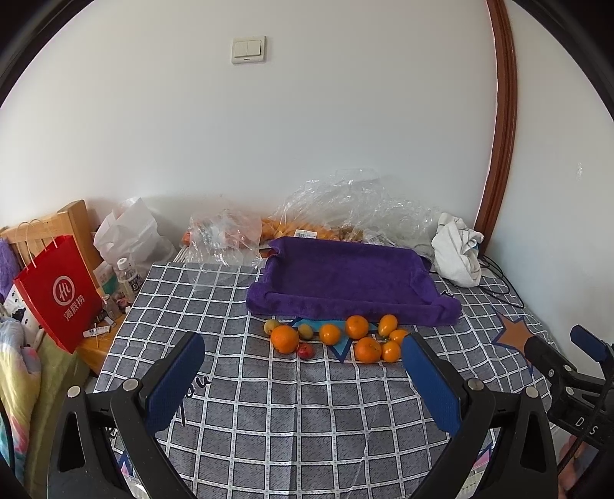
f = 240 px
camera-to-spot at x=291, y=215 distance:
60.6 centimeters
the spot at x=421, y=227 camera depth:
60.8 centimeters
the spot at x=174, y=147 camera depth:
53.7 centimeters
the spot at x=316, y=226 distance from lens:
60.5 centimeters
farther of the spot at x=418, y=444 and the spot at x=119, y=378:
the spot at x=119, y=378
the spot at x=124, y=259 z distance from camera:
44.8 centimeters
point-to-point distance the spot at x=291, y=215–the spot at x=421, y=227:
36.8 centimeters
